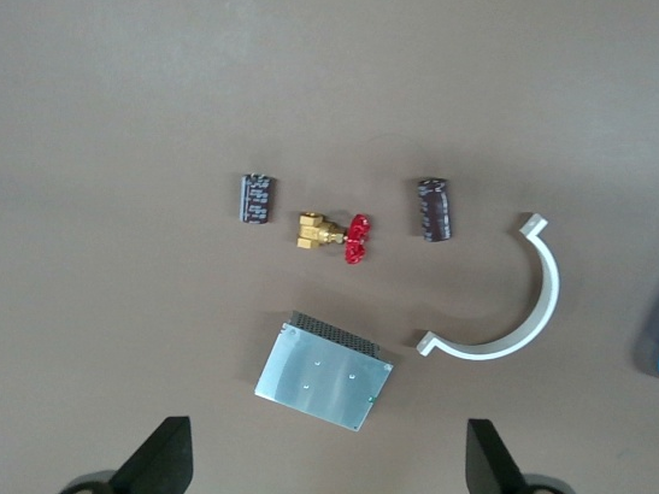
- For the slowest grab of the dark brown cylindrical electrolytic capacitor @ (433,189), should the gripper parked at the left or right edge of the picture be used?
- Left.
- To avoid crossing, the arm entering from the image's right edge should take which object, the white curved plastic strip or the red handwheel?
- The white curved plastic strip.
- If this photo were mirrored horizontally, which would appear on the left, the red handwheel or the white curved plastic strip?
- The white curved plastic strip.
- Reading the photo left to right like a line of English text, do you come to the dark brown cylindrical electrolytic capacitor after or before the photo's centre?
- After.
